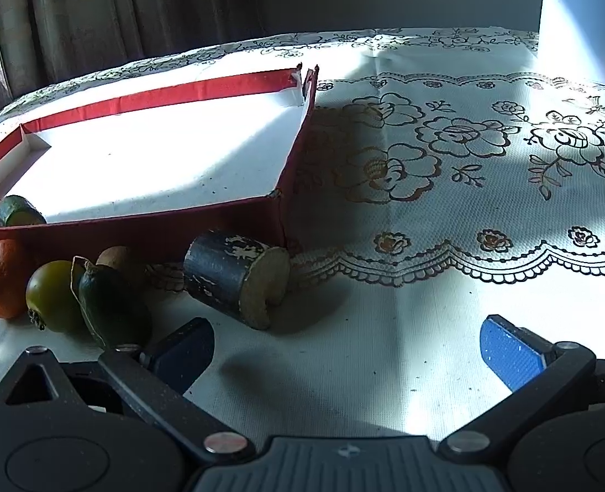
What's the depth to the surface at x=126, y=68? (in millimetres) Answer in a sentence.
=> The distance from the camera to the surface at x=126, y=68 is 587 mm.
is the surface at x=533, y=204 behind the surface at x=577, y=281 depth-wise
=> yes
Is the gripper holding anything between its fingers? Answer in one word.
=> No
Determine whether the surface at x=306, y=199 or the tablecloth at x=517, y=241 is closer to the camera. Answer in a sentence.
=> When the surface at x=306, y=199 and the tablecloth at x=517, y=241 are compared by distance to the camera, the closer is the tablecloth at x=517, y=241.
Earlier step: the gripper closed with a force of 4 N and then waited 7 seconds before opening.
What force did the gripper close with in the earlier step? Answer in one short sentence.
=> The gripper closed with a force of 4 N.
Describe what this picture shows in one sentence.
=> A robot gripper is open over a table with a floral-patterned cloth, near a shallow box with a white inside and red sides, a dark cylindrical piece and some fruit or vegetables.
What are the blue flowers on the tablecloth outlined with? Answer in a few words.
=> The flowers are brown, not blue.
